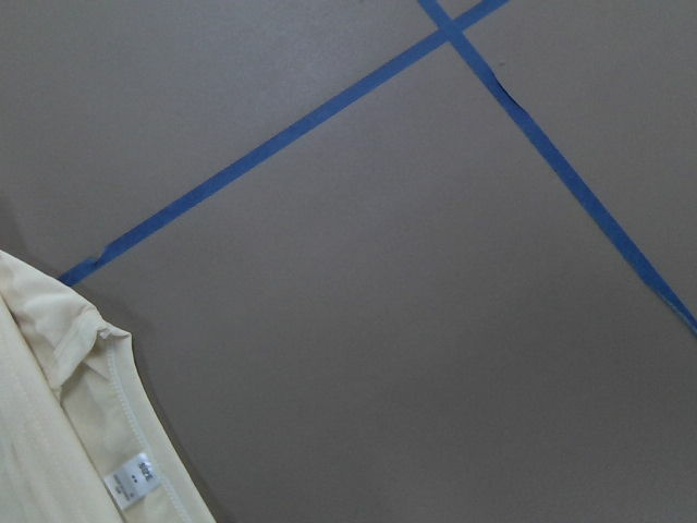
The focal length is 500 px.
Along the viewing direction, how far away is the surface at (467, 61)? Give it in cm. 31.5 centimeters or so.
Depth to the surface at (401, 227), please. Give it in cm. 29.9 centimeters from the camera.
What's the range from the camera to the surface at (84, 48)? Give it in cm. Maybe 34.3 centimeters.
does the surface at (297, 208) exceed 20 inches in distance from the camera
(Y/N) N.
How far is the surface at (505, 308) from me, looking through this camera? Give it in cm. Maybe 28.5 centimeters.
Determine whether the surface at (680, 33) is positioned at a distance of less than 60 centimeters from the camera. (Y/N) Y.
